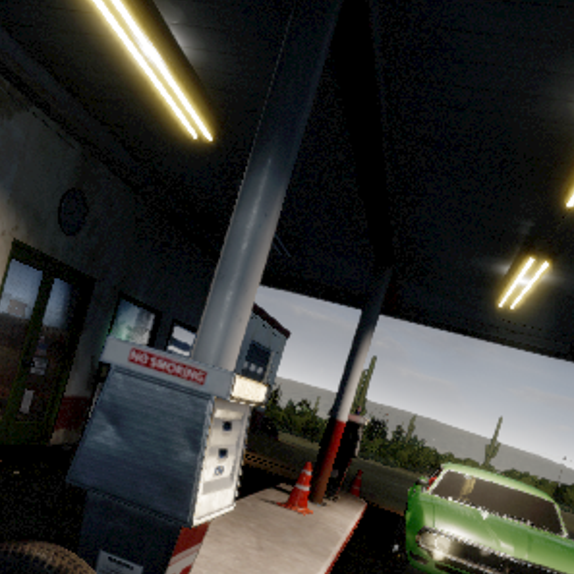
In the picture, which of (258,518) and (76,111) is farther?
(76,111)

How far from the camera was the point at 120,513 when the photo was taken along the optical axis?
8.71ft

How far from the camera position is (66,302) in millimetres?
8599

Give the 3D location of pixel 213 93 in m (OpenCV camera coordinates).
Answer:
(-0.74, -1.81, 6.45)

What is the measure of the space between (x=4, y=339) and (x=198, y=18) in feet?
14.6

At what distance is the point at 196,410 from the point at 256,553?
344 centimetres

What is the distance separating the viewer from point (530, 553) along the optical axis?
6.09m

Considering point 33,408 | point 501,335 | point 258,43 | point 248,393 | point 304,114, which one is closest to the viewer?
point 248,393

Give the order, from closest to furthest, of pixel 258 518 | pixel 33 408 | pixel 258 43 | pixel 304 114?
1. pixel 304 114
2. pixel 258 43
3. pixel 258 518
4. pixel 33 408

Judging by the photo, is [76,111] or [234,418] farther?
[76,111]

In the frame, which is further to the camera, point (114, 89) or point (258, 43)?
point (114, 89)

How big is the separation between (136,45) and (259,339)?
53.9 ft

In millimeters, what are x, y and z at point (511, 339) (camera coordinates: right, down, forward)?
(4554, 1153, 13135)

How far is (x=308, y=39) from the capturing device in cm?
400

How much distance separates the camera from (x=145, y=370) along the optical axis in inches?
106

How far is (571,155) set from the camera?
572cm

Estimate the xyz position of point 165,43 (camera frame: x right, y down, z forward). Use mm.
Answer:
(-1045, -1981, 5631)

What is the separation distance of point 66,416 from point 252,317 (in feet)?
37.4

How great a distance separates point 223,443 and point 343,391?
6959mm

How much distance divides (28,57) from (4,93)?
1.43ft

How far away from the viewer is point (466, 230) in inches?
323

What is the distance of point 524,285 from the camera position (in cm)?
931

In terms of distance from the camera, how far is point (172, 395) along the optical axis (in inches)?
104
